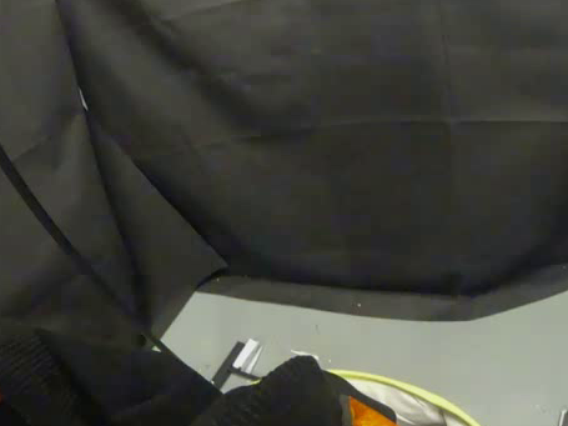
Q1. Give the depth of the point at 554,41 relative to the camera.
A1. 56.5 cm

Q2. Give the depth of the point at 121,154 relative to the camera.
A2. 99.2 cm

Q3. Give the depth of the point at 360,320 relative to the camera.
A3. 107.5 cm

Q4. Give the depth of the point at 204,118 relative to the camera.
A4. 88.1 cm

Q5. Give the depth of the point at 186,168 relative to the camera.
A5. 99.2 cm

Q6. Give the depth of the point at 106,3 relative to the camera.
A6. 72.8 cm

